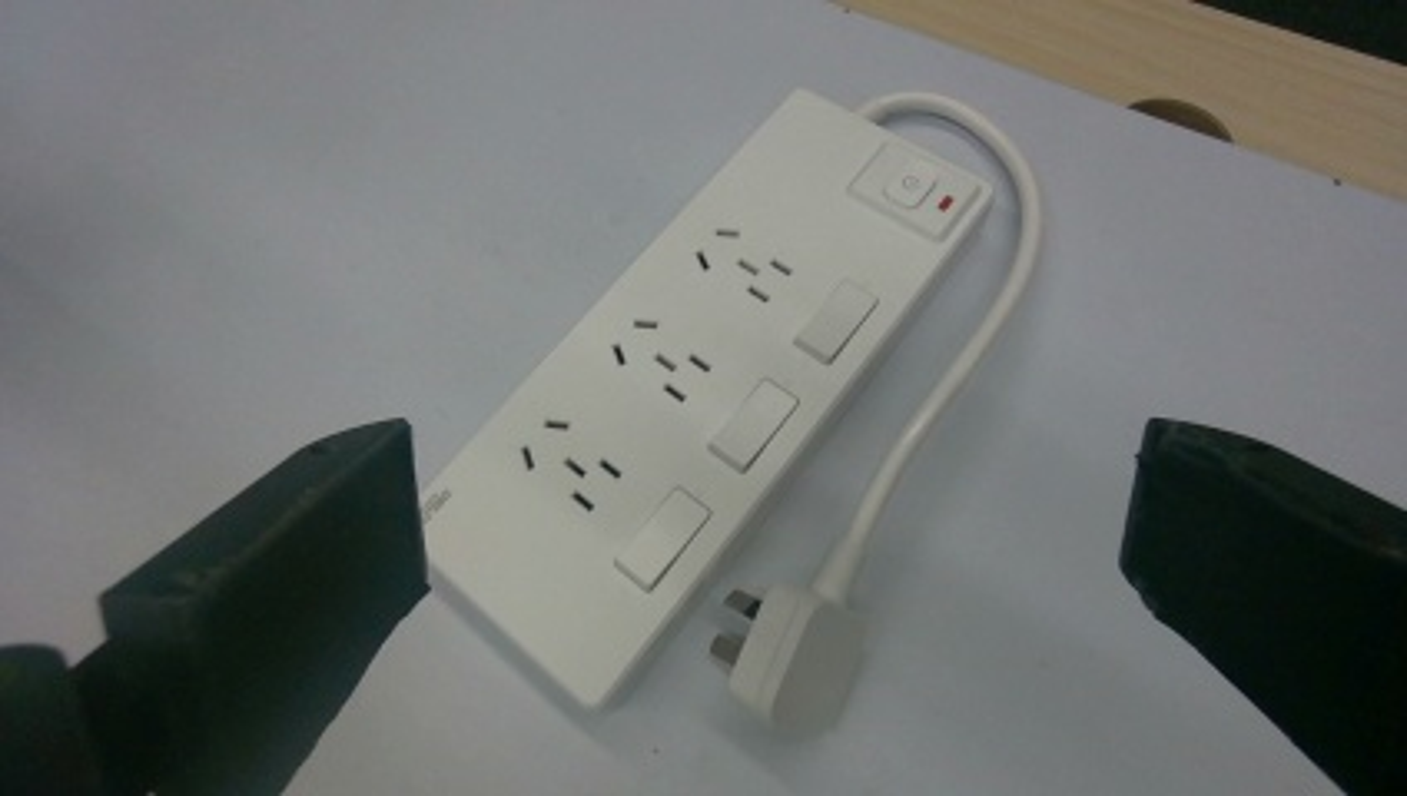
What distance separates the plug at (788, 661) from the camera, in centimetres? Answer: 18.2 cm
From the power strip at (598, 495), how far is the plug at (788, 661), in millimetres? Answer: 73 mm
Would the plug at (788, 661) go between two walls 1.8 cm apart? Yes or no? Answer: No
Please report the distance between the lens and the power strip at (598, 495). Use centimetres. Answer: 21.7 cm
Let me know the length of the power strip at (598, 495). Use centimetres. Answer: 21.1 cm
